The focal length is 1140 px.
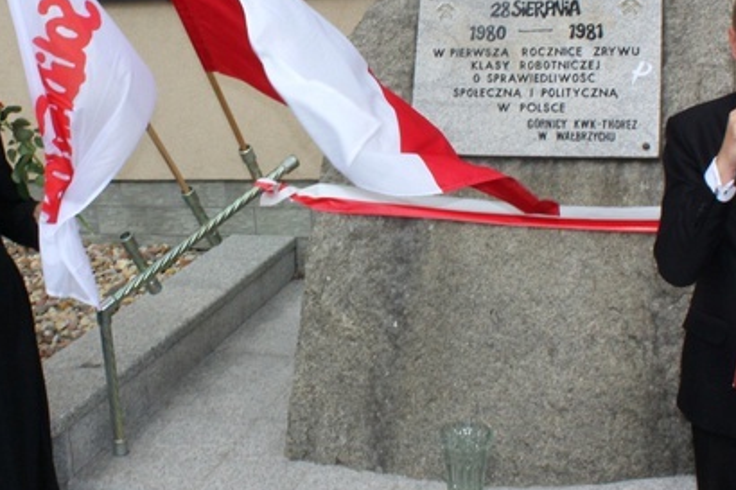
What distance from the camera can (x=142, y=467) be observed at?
4198mm

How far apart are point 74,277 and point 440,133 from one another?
1.31 metres

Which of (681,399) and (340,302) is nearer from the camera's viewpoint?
(681,399)

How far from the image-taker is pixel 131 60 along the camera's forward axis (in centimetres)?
362

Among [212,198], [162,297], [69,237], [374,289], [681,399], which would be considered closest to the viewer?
[681,399]

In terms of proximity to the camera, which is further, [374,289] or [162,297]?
[162,297]

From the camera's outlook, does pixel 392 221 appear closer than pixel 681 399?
No

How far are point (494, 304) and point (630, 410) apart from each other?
1.83 ft

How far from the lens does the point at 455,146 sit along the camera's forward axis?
4089 mm

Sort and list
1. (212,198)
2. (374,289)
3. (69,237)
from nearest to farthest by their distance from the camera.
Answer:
1. (69,237)
2. (374,289)
3. (212,198)

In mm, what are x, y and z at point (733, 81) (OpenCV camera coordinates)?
(1195, -538, 3798)

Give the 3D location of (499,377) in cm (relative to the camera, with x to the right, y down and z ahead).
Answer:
(45, 45, 397)

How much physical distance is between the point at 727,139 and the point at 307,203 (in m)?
1.93

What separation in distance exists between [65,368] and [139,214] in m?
3.32

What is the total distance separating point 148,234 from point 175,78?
115 cm

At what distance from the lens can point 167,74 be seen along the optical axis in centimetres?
735

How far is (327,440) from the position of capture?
4.13 metres

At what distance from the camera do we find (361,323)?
4.07 meters

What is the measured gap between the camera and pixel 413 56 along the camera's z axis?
13.6 feet

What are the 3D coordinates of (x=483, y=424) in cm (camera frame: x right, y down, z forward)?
(39, 61, 397)

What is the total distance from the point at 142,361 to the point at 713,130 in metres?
2.73

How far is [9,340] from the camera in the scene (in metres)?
3.61

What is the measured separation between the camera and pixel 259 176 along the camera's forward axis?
13.5 ft
